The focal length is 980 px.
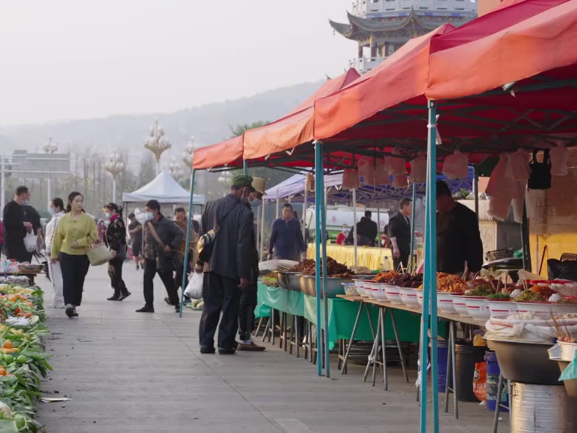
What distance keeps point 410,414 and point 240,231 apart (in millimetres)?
3871

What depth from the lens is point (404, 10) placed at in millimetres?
70625

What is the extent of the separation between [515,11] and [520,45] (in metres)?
3.01

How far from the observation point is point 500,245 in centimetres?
1485

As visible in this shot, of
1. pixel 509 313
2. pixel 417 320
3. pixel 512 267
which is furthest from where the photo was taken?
pixel 512 267

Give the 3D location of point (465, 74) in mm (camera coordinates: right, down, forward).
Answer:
(1040, -836, 5773)

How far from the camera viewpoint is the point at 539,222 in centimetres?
1201

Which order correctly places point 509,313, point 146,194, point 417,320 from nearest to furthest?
point 509,313, point 417,320, point 146,194

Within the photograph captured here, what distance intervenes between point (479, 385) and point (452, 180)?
14.0 metres

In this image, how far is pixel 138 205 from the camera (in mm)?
68359

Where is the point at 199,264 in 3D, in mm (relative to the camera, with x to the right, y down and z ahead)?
(-1066, 578, 11689)

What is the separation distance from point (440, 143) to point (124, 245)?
504 inches

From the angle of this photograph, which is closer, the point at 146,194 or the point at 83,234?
the point at 83,234

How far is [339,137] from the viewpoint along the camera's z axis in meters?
10.5

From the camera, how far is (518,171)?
1095 centimetres

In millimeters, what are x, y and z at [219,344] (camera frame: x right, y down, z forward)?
(-836, 1538, 11786)

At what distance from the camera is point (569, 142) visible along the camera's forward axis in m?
10.4

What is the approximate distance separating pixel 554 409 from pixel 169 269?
11.7 metres

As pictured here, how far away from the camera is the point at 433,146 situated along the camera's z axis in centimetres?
643

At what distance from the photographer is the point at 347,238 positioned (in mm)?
31592

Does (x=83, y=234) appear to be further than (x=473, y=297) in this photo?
Yes

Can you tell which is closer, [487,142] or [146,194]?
[487,142]

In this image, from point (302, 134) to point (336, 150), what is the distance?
5.62 ft
